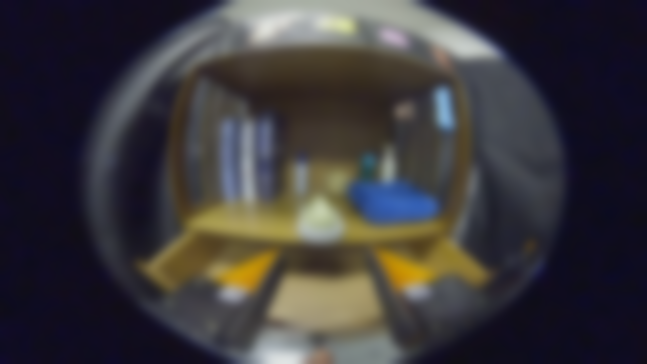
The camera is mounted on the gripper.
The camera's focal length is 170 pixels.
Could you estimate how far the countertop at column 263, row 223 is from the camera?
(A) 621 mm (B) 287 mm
(B) 287 mm
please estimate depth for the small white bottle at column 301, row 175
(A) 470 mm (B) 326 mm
(A) 470 mm
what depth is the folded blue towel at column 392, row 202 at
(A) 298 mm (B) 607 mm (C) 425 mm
(A) 298 mm
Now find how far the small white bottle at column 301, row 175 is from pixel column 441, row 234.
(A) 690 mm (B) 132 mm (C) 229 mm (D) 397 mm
(D) 397 mm
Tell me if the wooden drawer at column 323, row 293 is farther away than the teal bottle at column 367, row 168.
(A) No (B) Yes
(A) No
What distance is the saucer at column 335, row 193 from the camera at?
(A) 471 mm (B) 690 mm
(A) 471 mm
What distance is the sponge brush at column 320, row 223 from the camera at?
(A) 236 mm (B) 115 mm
(A) 236 mm
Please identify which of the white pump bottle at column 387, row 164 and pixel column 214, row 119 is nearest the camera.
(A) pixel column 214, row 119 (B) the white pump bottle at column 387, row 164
(A) pixel column 214, row 119
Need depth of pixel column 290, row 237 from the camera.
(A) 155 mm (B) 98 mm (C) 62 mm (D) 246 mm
(D) 246 mm
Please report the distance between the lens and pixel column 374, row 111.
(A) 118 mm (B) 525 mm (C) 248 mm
(B) 525 mm
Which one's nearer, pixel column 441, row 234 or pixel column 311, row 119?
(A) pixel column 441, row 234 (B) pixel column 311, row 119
(A) pixel column 441, row 234
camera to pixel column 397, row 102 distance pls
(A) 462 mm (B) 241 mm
(A) 462 mm
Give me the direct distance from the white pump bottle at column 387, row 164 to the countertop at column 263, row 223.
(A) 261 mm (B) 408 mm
(B) 408 mm
